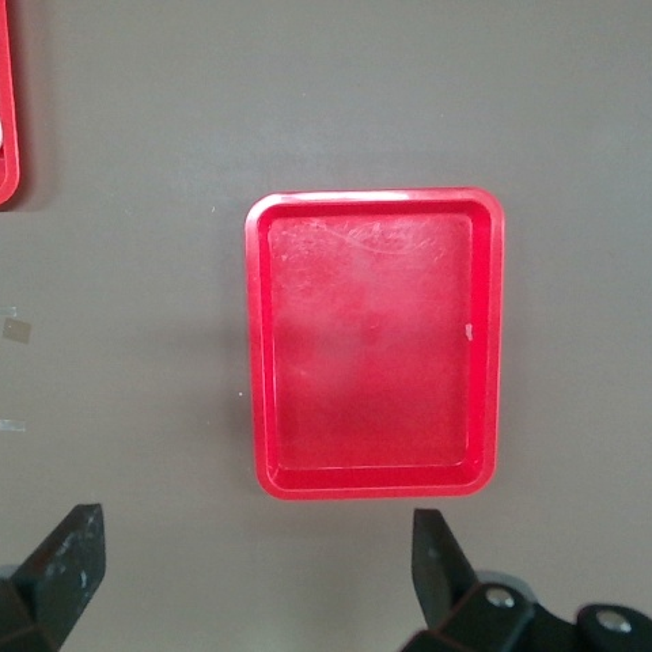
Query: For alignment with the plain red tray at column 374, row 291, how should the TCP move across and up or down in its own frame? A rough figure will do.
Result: Go 10 cm to the right and 5 cm up.
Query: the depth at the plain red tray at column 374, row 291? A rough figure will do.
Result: Depth: 57 cm.
